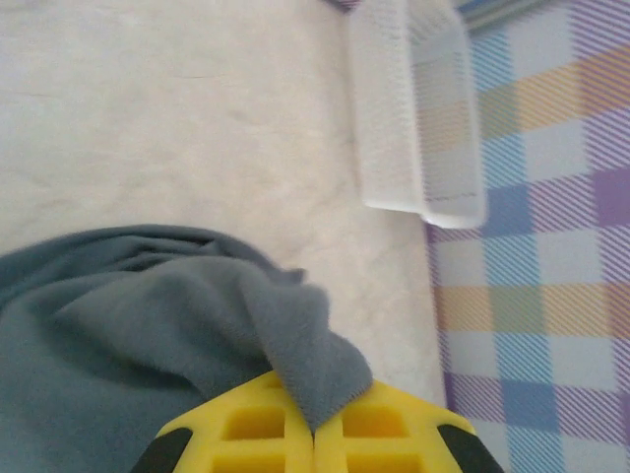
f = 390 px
Prompt: So how far away from us is the spot at pixel (56, 70) in this picture?
A: 0.170 m
B: 0.112 m
C: 0.258 m
Response: C: 0.258 m

Prompt: How far away from the viewer does the spot at pixel (560, 389) sit?
A: 0.367 m
B: 0.650 m
Response: B: 0.650 m

Prompt: Pick the nearer of the spot at pixel (383, 223) and the spot at pixel (339, 226).
A: the spot at pixel (339, 226)
B: the spot at pixel (383, 223)
Response: A: the spot at pixel (339, 226)

Prompt: What's the camera's distance to the spot at pixel (522, 78)?
A: 0.644 m
B: 1.377 m
Response: A: 0.644 m

Prompt: What's the camera's distance to the spot at pixel (530, 118)?
A: 0.642 m
B: 1.391 m
Response: A: 0.642 m

Prompt: Judging from the image, how far is the spot at pixel (383, 223) from the spot at pixel (339, 226)?
A: 0.354 m
B: 0.201 m
C: 0.115 m
Response: C: 0.115 m

Prompt: Camera distance of the spot at pixel (512, 336)?
A: 0.323 m
B: 0.690 m
Response: B: 0.690 m

